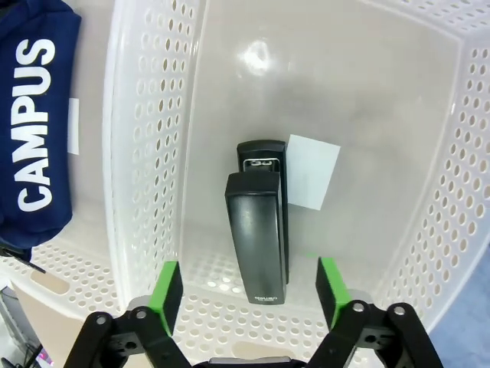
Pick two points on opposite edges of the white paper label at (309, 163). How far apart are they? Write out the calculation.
Physical size ≈ 4.9 cm
Edge pixels: (299, 205), (315, 140)
Apparent size = √((315 - 299)² + (205 - 140)²) = 67 px
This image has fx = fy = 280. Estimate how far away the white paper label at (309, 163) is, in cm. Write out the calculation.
Depth = focal length × physical size / apparent size = 280 × 4.9 / 67 = 20.5 cm
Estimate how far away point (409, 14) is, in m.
0.135
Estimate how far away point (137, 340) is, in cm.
9.0
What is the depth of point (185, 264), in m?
0.239
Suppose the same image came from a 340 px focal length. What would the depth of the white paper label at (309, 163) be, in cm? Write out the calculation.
Depth = focal length × physical size / apparent size = 340 × 4.9 / 67 = 24.9 cm
